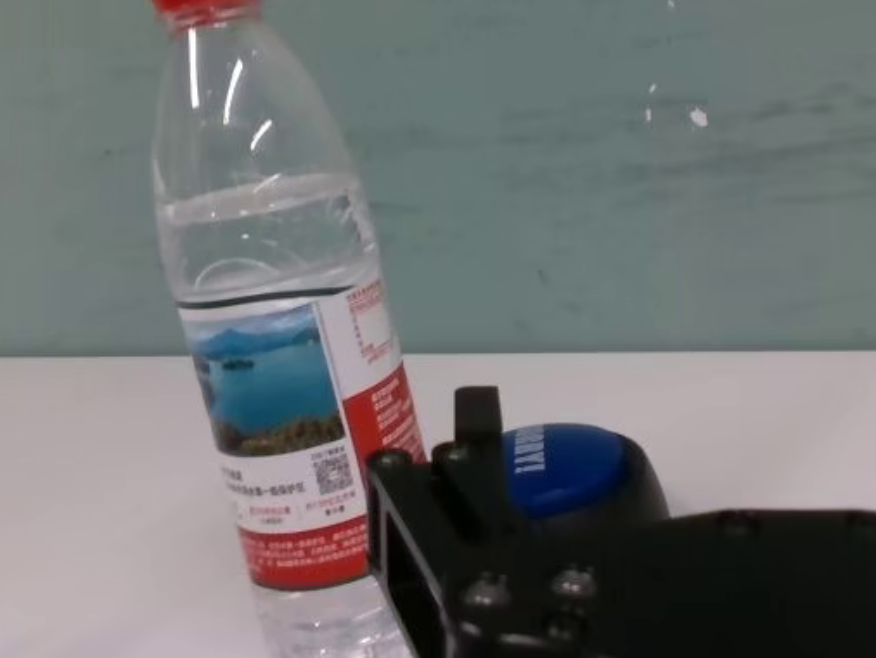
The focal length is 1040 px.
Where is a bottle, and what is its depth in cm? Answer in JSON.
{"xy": [267, 243], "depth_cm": 29.1}
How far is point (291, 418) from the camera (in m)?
0.30
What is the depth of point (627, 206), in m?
0.56
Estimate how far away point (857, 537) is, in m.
0.12
